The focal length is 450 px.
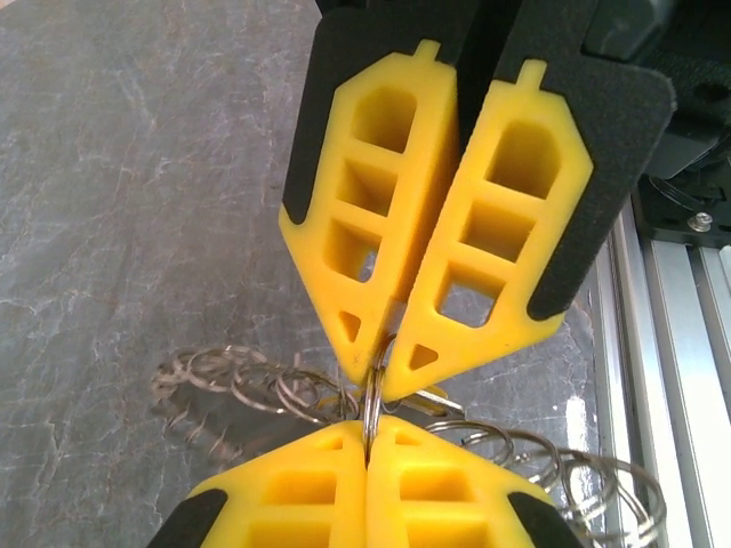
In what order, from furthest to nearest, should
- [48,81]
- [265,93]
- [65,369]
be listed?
[48,81] → [265,93] → [65,369]

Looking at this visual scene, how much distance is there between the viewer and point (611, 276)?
0.954ft

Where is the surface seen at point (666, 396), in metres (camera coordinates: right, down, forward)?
(0.165, 0.065, 0.239)

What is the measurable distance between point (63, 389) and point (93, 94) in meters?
0.326

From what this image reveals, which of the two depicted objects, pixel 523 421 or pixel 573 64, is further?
pixel 523 421

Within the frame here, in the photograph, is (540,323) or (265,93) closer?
(540,323)

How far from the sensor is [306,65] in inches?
18.23

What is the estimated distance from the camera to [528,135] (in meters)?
0.072

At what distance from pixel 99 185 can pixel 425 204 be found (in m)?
0.360

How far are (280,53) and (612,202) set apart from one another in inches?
19.26

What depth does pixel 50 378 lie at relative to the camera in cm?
25.6

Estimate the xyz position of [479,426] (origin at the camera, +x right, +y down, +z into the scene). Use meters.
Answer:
(0.061, 0.077, 0.228)

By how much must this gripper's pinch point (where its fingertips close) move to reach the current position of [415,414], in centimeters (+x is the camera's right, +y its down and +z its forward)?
(2.8, 3.8, 14.1)

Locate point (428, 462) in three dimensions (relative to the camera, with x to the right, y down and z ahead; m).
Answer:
(0.011, 0.030, 0.072)

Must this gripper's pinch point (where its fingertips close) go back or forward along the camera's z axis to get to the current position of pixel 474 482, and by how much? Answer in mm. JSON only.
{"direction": "back", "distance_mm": 27}

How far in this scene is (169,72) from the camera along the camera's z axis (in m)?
0.464

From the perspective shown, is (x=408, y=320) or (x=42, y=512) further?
(x=42, y=512)

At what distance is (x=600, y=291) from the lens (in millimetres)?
281

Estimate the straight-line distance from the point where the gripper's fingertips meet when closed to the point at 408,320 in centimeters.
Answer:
2.9

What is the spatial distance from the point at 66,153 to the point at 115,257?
145mm

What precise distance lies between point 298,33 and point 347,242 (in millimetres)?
499

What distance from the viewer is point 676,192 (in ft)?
1.037

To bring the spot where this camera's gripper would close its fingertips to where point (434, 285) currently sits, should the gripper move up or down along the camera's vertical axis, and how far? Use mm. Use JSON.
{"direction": "up", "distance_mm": 33}

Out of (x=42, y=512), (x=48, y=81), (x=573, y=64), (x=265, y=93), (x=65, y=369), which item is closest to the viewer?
(x=573, y=64)

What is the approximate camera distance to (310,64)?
0.081 m

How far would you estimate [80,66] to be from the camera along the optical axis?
1.570 feet

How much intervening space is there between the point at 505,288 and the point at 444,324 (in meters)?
0.013
